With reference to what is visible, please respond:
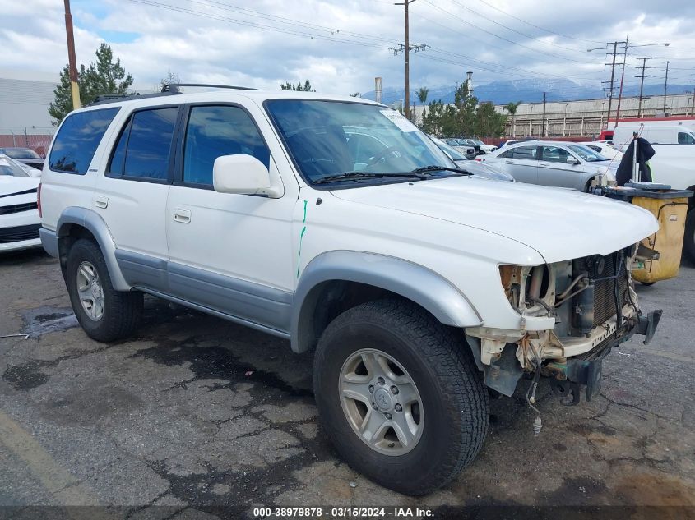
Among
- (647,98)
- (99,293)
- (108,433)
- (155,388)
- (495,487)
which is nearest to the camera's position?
(495,487)

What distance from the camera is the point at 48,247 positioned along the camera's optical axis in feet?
17.2

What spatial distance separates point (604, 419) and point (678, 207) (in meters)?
3.32

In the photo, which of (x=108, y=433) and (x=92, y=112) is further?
(x=92, y=112)

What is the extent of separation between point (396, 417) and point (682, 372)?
2.65 metres

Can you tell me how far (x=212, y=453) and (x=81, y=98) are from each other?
3179 centimetres

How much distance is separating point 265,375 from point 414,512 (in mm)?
1855

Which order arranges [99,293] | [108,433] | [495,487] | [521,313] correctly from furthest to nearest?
1. [99,293]
2. [108,433]
3. [495,487]
4. [521,313]

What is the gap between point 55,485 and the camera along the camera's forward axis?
2924 mm

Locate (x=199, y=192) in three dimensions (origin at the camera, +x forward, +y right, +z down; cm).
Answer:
(366, -95, -43)

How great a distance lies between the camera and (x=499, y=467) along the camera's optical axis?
3.04 m

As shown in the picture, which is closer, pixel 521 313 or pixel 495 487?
pixel 521 313

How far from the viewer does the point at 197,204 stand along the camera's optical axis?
3658mm

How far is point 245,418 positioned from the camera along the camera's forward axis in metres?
3.58

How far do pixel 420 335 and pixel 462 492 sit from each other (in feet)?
2.94

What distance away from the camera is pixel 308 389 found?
3992 millimetres

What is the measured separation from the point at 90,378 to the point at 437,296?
3.01m

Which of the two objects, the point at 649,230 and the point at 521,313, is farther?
the point at 649,230

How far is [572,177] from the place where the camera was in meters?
14.0

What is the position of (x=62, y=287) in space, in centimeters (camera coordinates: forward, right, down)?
(701, -351, 34)

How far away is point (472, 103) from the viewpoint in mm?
43469

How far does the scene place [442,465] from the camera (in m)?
2.56

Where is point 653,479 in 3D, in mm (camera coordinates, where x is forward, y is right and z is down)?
(2938, 1579, 1133)
